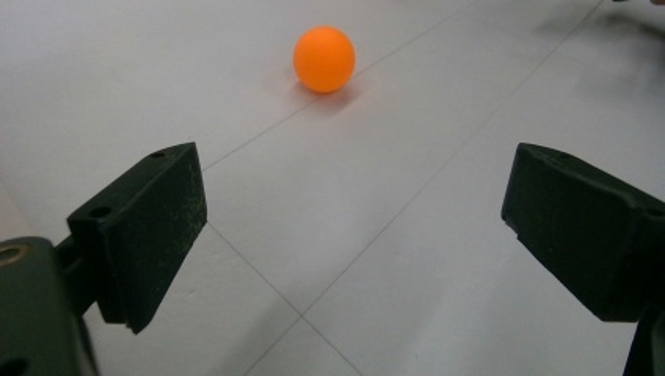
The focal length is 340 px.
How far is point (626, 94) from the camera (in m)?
0.26
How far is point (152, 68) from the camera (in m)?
0.23
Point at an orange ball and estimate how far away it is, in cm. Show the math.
Location: (323, 55)
Endpoints: (323, 27), (323, 93)
Span in the image = 93 − 27 = 66 px
Real span ≈ 3.9 cm
Distance = focal length × real span / span in the image = 340 × 3.9 / 66 = 20.1 cm
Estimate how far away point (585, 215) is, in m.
0.07
